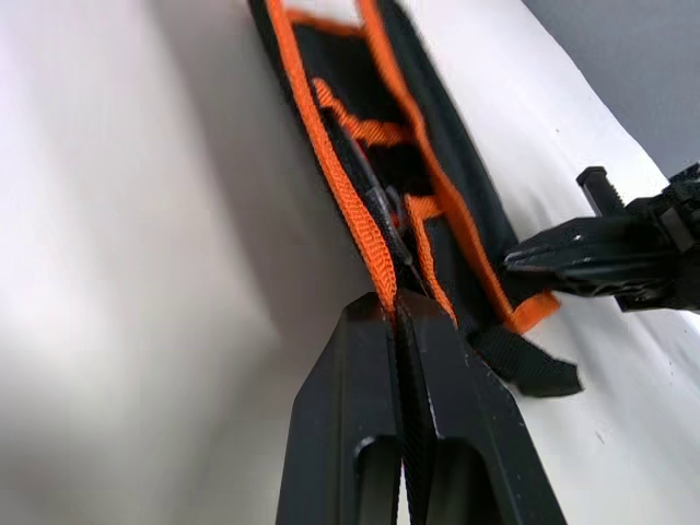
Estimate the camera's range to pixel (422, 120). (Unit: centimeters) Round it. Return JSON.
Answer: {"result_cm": 18}
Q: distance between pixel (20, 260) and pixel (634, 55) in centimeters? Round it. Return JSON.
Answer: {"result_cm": 71}
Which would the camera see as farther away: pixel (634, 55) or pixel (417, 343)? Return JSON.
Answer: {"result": "pixel (634, 55)"}
